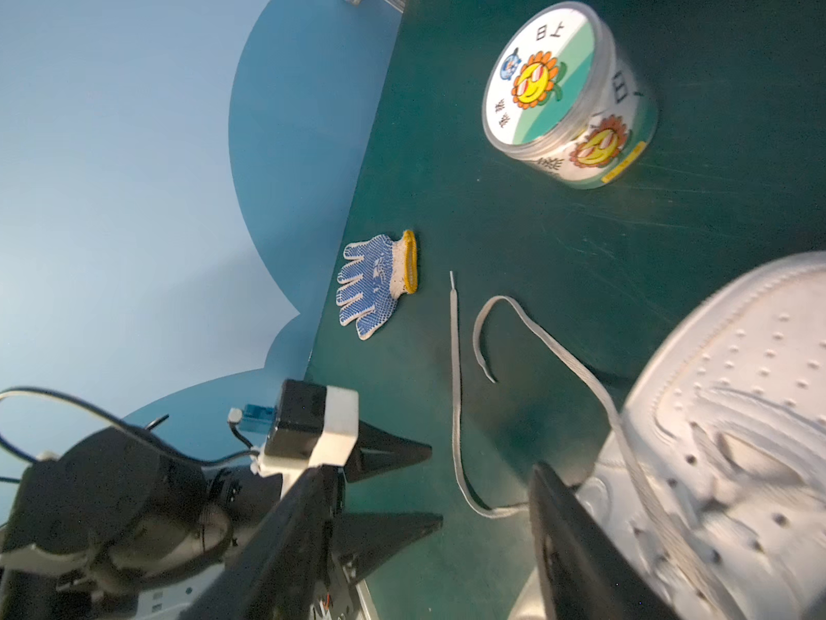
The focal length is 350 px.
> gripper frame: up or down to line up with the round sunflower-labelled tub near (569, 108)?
up
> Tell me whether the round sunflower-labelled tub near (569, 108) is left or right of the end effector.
right
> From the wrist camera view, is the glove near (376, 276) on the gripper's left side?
Yes
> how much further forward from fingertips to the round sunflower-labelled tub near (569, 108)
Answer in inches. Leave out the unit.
5.9
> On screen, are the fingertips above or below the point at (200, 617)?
Above
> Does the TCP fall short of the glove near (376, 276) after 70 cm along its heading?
No
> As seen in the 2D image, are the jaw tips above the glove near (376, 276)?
No
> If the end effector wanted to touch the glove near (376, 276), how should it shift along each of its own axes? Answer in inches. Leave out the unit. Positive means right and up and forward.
(-2.2, -5.0, 15.1)
